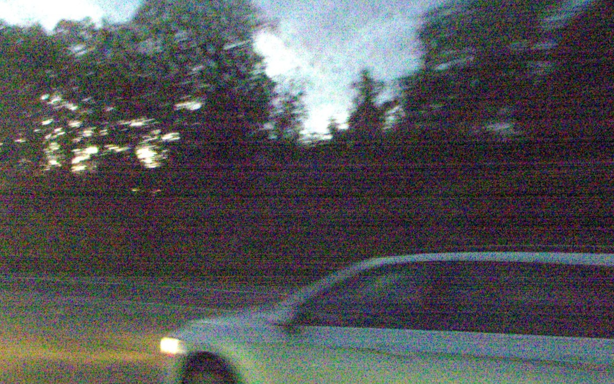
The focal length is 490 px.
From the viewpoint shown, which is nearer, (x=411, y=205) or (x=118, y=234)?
(x=411, y=205)

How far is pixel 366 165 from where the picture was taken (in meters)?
33.7

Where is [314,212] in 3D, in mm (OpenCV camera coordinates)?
(424, 1097, 26497)

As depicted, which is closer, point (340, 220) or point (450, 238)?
point (450, 238)

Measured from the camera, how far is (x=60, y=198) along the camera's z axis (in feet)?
172

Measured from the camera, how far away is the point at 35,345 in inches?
277

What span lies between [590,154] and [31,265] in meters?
30.8

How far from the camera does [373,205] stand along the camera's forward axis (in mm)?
23775

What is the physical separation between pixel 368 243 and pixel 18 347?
1618cm

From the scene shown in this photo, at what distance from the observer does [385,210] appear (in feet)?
77.7

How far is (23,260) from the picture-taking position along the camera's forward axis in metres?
31.5

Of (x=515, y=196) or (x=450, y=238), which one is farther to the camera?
(x=515, y=196)

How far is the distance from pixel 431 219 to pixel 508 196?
3237 millimetres

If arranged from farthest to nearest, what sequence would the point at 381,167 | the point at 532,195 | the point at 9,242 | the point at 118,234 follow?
the point at 9,242, the point at 381,167, the point at 118,234, the point at 532,195

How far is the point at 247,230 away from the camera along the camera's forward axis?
2712cm

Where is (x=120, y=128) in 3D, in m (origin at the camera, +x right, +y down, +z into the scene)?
(-14.22, -4.54, 37.92)

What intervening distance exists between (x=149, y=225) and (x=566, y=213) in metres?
23.4

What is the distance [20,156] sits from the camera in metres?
54.8

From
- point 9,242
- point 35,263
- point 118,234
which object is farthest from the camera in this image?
point 9,242

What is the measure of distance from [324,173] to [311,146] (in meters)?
24.4

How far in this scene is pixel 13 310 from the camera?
10708mm

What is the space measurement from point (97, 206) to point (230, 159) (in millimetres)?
15161

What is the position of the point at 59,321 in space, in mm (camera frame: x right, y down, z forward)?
(-4747, 2384, 9214)
